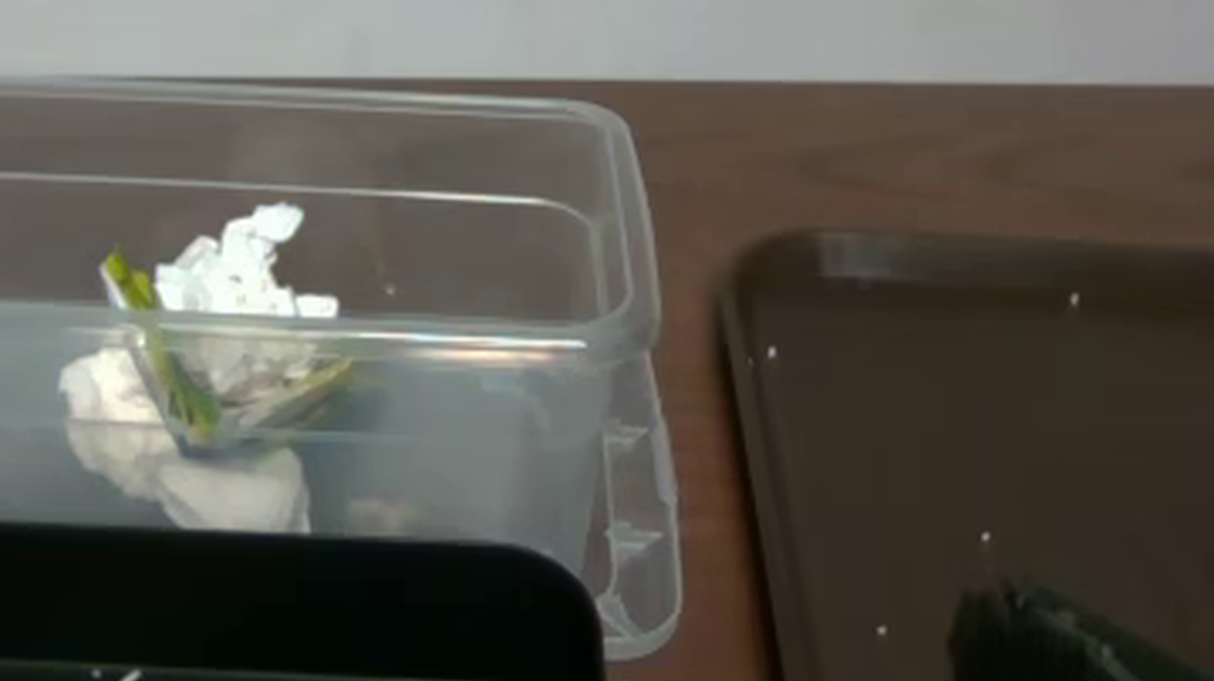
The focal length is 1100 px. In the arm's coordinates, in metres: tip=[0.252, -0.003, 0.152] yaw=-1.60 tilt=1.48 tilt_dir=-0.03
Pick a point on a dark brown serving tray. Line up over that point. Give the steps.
Dark brown serving tray: pixel (1212, 436)
Going straight down, the gripper lands: below the picture
Offset right in the picture ≈ 0.254 m
Offset up in the picture ≈ 0.216 m
Picture right, in the arm's axes = (cos(yaw), sin(yaw)) = (cos(-1.60), sin(-1.60)) = (-0.029, -1.000)
Picture up, in the arm's axes = (-sin(yaw), cos(yaw)) = (1.000, -0.029)
Move = offset right × picture right + offset up × picture up = 0.254 × (-0.029, -1.000) + 0.216 × (1.000, -0.029) = (0.209, -0.260) m
New position = tip + move = (0.252, -0.003) + (0.209, -0.260) = (0.461, -0.263) m
Distance to move = √(0.209² + (-0.260)²) = 0.334 m
Already lined up (within 0.02 m)? 0.334 ≥ 0.02, so no
